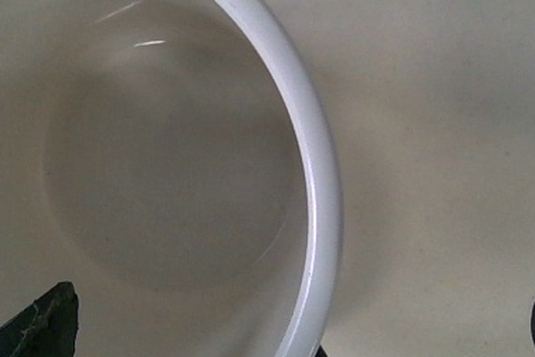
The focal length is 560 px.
Is the mug on the gripper's right or left side? Answer: left
From the fingertips, how far forward (along the gripper axis) is the mug? Answer: 79 millimetres
vertical distance from gripper axis to the mug (gripper frame)? Answer: 8 millimetres up
